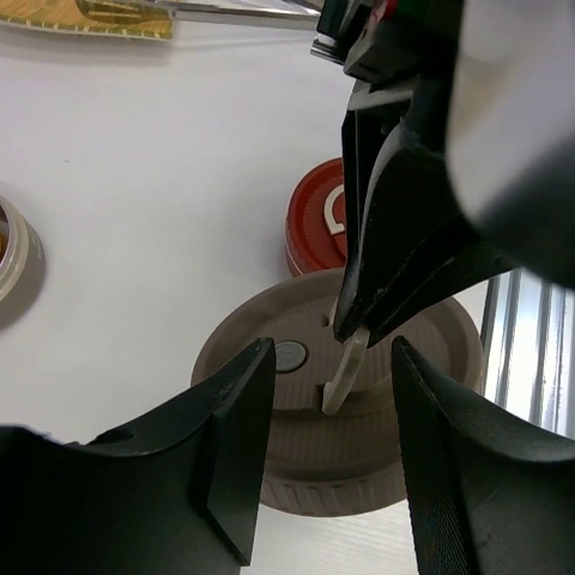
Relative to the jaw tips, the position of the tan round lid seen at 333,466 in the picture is lower.
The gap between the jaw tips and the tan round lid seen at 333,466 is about 0.037m.
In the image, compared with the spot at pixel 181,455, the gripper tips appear higher.
